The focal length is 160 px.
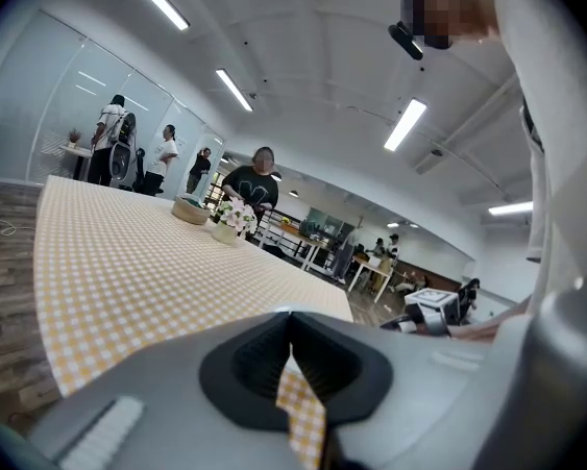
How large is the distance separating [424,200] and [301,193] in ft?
12.509

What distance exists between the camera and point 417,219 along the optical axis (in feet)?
10.815

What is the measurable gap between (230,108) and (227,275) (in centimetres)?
510.2

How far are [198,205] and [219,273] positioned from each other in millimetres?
456

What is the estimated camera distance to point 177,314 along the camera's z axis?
0.201 m

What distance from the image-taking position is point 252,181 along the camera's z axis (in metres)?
1.497

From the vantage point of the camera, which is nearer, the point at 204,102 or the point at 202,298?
the point at 202,298

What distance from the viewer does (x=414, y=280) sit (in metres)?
5.121

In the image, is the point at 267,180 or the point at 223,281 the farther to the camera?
the point at 267,180

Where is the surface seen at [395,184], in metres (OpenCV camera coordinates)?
(2.494, -1.206, 3.381)

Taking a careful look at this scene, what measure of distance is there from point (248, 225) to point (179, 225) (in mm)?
295

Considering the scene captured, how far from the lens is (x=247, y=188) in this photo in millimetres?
1486

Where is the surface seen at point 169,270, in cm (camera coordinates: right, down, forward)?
(-27.4, 8.0, 28.8)

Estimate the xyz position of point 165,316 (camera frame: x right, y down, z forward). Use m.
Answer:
(-0.195, 0.127, 0.183)

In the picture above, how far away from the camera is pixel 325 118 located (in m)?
3.415

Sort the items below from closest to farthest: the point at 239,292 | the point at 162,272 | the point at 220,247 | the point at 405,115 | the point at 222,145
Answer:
1. the point at 162,272
2. the point at 239,292
3. the point at 220,247
4. the point at 405,115
5. the point at 222,145

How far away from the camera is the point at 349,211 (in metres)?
5.251

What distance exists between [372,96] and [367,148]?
138.8cm

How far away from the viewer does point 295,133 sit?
3.816 meters

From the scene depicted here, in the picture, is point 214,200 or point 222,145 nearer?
point 222,145

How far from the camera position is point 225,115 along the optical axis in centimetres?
354.3

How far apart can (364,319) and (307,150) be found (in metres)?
3.928

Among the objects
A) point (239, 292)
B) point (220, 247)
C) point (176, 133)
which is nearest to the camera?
point (239, 292)
